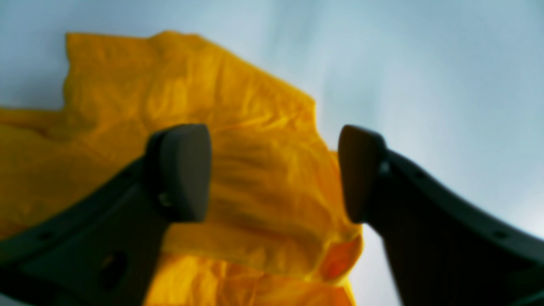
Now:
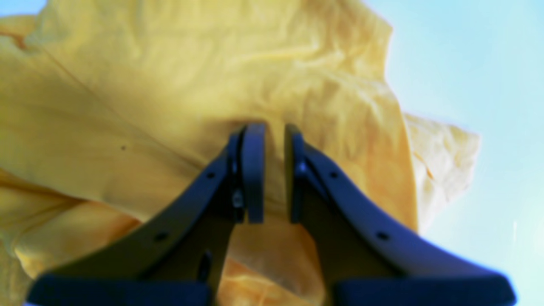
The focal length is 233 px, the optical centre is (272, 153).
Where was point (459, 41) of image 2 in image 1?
[399, 92]
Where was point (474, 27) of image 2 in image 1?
[407, 84]
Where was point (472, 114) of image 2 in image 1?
[409, 138]
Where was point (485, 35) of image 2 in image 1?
[414, 89]
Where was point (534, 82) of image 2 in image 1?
[445, 118]
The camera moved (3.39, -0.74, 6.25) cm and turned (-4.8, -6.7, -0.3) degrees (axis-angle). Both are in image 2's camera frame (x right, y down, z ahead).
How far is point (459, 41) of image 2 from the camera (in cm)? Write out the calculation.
In image 1: (399, 92)
Lens distortion: small
Corrected for the turn = (399, 92) rotated by (4.8, 6.7, 0.3) degrees = (442, 66)
Disparity in y = 66 - 41 = 25 px
Pixels from centre = 66 - 153 = -87 px
Depth = (focal length * move down - pixels from centre * move ahead) / disparity = (233 * (-0.74) - (-87) * 6.25) / 25 = (-172.42 - (-543.75)) / 25 = 371.33 / 25 = 14.9 cm
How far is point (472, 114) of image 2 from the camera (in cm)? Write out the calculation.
In image 1: (409, 138)
Lens distortion: small
Corrected for the turn = (409, 138) rotated by (4.8, 6.7, 0.3) degrees = (450, 117)
Disparity in x = 450 - 472 = -22 px
Pixels from centre = 450 - 272 = 178 px
Depth = (focal length * move right - pixels from centre * move ahead) / disparity = (233 * 3.39 - 178 * 6.25) / (-22) = (789.87 - 1112.5) / (-22) = -322.63 / (-22) = 14.7 cm
